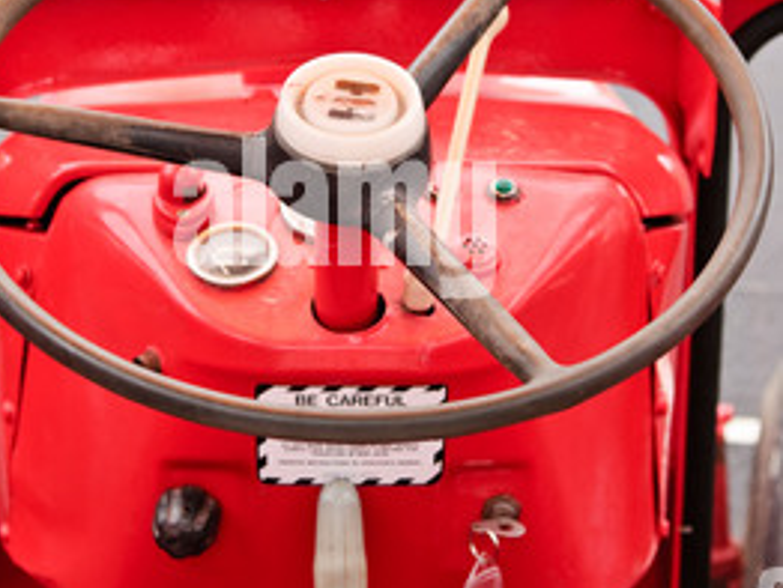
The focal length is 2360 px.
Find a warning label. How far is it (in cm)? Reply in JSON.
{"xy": [351, 455], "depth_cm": 135.3}
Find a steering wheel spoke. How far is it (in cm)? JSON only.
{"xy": [115, 132], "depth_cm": 125.3}
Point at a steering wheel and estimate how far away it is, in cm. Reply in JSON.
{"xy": [342, 156], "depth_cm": 117.2}
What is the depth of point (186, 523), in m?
1.379
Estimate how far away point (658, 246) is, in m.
1.489
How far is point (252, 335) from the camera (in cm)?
134.6
